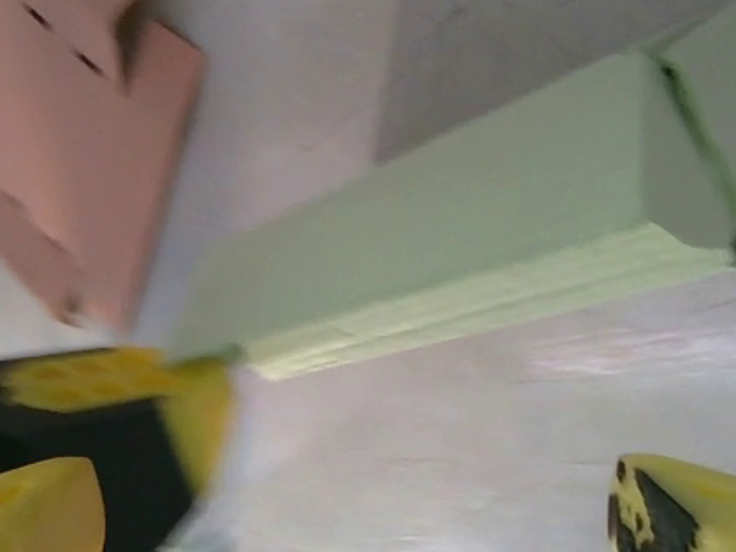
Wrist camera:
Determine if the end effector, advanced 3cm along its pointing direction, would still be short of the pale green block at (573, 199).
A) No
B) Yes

B)

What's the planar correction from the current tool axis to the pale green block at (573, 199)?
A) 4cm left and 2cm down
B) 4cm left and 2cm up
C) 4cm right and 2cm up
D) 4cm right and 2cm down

C)

